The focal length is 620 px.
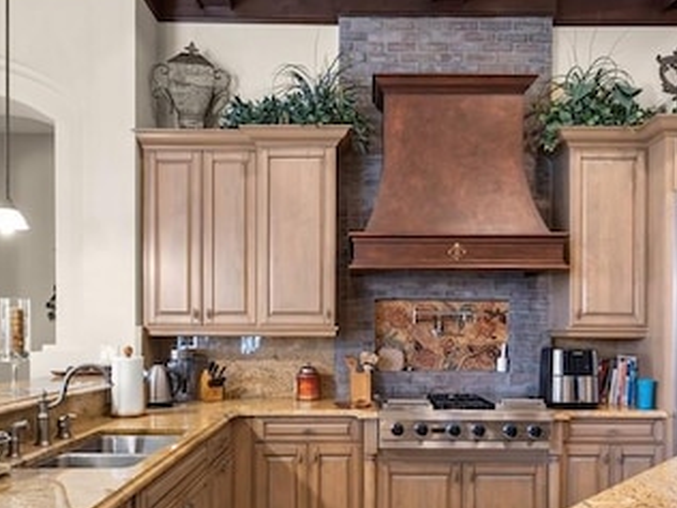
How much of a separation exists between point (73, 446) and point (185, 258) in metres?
1.56

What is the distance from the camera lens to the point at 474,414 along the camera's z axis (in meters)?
3.48

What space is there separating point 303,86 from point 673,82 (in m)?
2.51

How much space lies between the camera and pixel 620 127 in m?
3.91

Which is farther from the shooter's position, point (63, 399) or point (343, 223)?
point (343, 223)

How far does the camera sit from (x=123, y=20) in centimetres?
410

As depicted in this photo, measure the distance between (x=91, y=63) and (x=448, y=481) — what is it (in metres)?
3.36

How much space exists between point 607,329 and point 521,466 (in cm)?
104

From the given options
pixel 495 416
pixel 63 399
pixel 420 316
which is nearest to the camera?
pixel 63 399

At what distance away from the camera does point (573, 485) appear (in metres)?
3.50

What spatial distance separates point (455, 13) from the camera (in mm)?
4384

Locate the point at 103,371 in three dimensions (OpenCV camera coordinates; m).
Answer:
(-1.22, 0.63, 3.25)

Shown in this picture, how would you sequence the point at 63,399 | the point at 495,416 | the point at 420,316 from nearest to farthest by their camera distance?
the point at 63,399 < the point at 495,416 < the point at 420,316

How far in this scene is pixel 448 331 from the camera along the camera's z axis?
13.9 feet

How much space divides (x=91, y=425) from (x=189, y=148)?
1819 millimetres

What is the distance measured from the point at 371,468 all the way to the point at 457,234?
148 cm

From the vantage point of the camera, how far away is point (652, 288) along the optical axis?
3.78 m

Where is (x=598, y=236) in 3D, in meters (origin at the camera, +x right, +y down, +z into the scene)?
(1.62, -0.09, 3.88)

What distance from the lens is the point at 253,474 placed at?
11.8ft

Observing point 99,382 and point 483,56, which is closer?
point 99,382

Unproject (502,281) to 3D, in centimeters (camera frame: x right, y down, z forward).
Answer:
(112, 20, 424)

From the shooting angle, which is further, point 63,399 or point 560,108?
point 560,108

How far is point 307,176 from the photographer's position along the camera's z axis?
4011 mm
